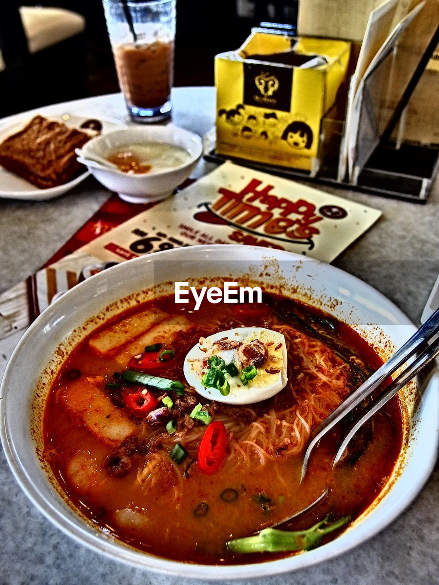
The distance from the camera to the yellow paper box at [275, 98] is 0.65 meters.
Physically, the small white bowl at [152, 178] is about 0.09 meters in length.
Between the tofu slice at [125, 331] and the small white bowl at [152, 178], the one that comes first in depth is the tofu slice.
